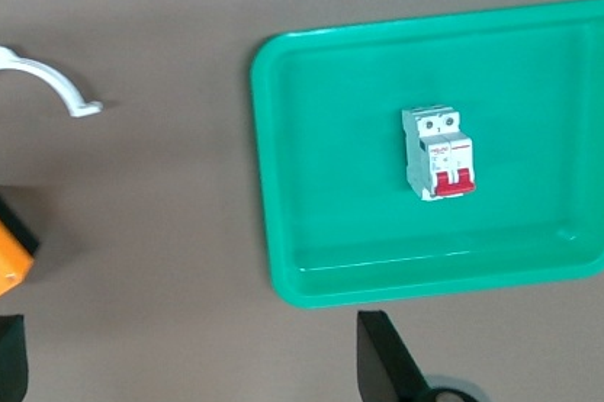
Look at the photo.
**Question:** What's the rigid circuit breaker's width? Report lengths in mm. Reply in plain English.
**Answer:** Somewhere near 58 millimetres.

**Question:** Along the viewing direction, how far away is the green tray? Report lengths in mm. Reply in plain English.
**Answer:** It's about 503 millimetres away.

